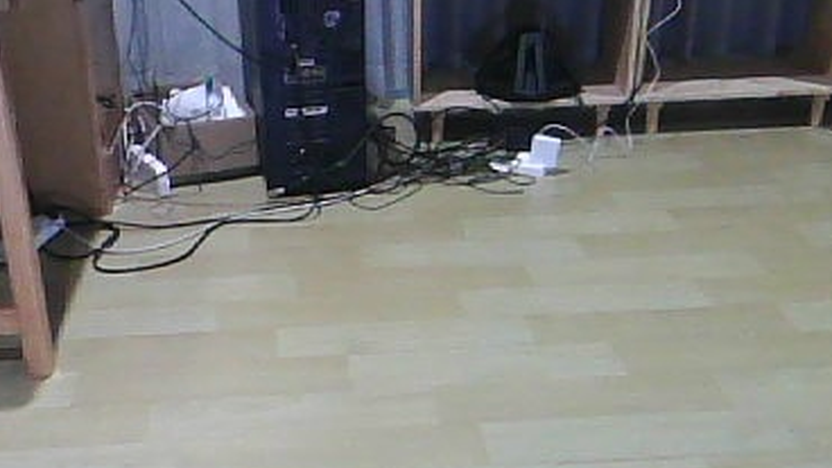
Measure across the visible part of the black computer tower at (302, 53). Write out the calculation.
Physical size ≈ 27.2 cm
Endpoints: (248, 55), (365, 52)
Apparent size = √((365 − 248)² + (55 − 52)²) = 117 px
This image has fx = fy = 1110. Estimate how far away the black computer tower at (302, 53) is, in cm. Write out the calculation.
Distance = focal length × physical size / apparent size = 1110 × 27.2 / 117 = 258.1 cm
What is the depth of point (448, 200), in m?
2.687
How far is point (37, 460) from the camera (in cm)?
175.1
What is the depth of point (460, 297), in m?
2.218
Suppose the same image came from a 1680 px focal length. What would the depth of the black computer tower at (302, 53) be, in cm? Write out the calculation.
Distance = focal length × physical size / apparent size = 1680 × 27.2 / 117 = 390.6 cm
